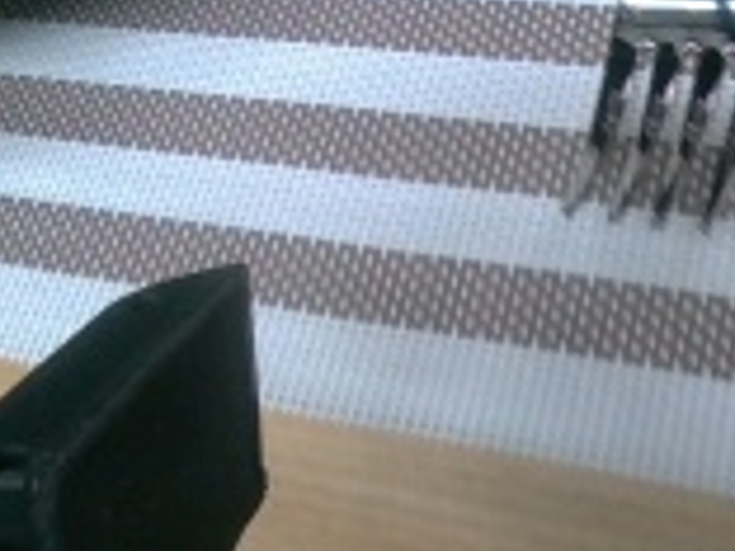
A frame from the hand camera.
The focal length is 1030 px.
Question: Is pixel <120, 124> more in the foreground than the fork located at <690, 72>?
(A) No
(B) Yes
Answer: (A) No

